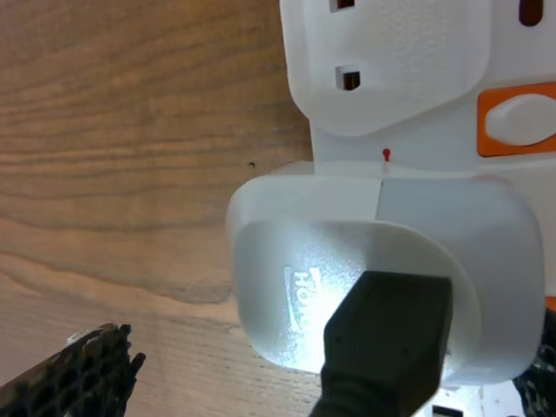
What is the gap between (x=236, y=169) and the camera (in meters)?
0.15

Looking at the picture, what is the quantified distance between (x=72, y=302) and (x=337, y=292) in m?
0.21

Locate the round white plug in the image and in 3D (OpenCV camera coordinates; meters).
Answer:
[386, 261], at (0.020, 0.010, 0.069)

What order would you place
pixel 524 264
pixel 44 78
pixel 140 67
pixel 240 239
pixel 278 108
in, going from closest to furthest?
pixel 524 264
pixel 240 239
pixel 278 108
pixel 140 67
pixel 44 78

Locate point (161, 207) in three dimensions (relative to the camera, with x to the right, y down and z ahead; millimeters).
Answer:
(-52, 0, 174)

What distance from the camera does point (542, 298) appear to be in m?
0.07

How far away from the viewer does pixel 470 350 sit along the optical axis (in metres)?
0.07

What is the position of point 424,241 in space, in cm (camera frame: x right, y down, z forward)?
(2.6, 0.6, 6.6)

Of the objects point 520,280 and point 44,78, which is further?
point 44,78

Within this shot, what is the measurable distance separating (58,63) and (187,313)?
0.13m

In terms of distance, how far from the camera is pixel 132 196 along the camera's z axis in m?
0.18

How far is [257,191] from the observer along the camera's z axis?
84 millimetres

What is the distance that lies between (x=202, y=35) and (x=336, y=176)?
0.303 feet

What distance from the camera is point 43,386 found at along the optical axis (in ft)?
0.23

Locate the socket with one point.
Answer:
(444,70)

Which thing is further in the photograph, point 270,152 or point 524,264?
point 270,152

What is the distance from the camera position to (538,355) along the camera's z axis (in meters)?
0.07

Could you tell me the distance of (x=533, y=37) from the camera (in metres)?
0.08

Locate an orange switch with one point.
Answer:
[526, 122]
